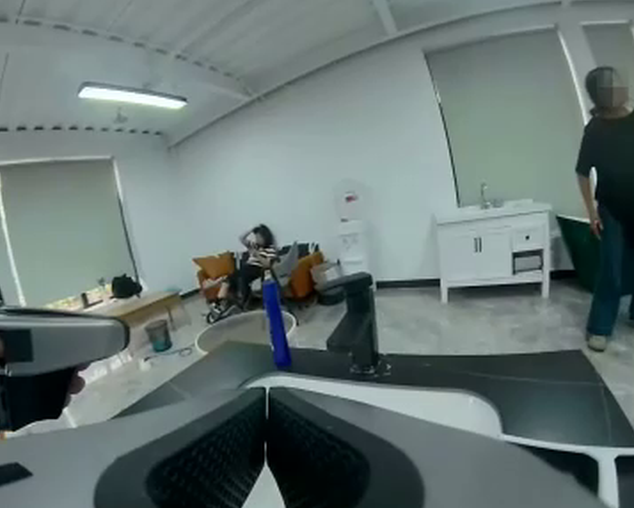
Depth reading at the spot at pixel (x=125, y=373)? Round it.
1.8m.
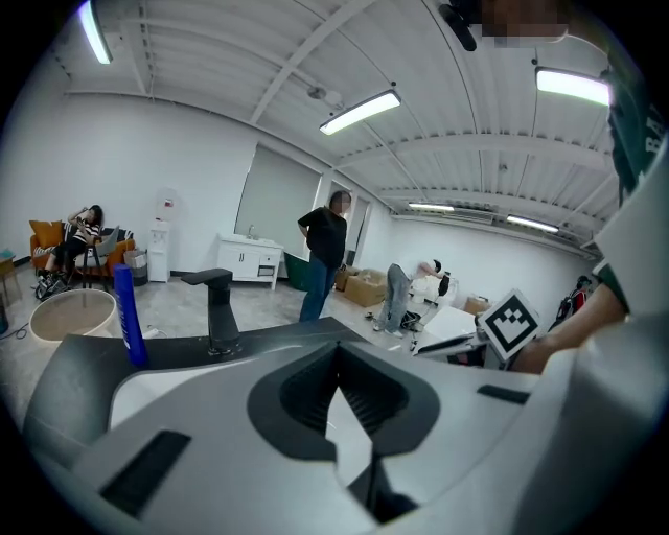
Depth reading at the spot at pixel (x=292, y=150)? Round it.
2.6m.
